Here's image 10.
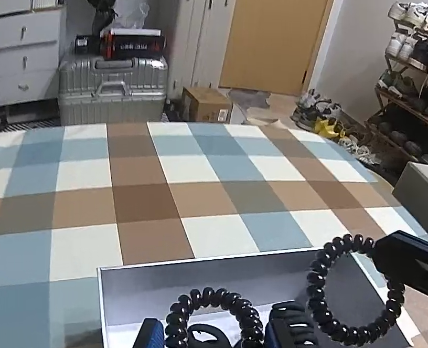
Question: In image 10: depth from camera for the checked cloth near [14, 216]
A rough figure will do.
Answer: Approx. 28 cm

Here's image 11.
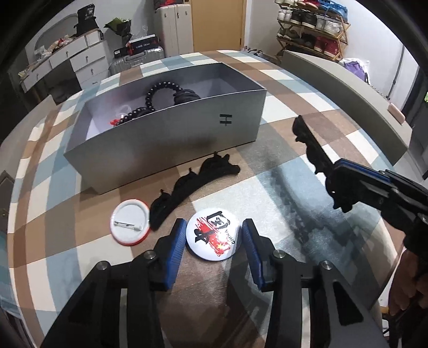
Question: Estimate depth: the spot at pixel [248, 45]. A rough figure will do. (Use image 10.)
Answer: Approx. 218 cm

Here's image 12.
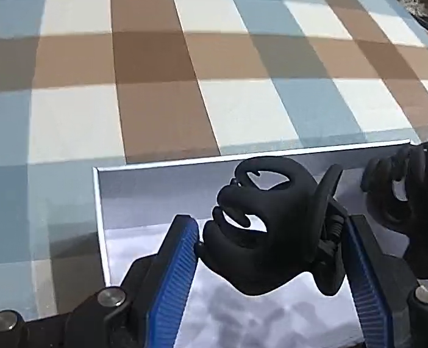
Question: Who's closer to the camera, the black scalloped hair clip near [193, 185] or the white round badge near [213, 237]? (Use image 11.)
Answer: The white round badge

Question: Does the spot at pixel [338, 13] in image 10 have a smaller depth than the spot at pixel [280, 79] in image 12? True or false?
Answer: False

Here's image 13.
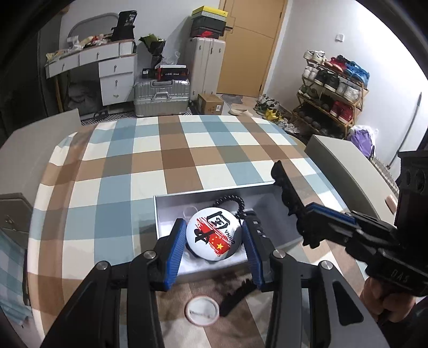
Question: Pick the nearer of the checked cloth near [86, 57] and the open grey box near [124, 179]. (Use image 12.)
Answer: The open grey box

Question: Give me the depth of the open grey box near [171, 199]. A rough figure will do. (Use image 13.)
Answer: Approx. 20 cm

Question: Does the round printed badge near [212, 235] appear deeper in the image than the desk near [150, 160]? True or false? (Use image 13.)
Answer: False

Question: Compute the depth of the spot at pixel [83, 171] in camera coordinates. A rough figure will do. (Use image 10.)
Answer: Approx. 37 cm

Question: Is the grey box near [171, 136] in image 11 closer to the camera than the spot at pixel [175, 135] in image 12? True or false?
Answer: True

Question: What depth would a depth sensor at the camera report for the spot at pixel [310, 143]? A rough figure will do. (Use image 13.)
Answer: Approx. 48 cm

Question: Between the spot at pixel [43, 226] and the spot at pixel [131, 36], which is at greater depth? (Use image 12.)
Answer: The spot at pixel [131, 36]

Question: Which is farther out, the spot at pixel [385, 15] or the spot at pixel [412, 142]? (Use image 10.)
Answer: The spot at pixel [385, 15]

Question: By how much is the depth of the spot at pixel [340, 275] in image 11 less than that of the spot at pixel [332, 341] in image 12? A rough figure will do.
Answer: 14 cm

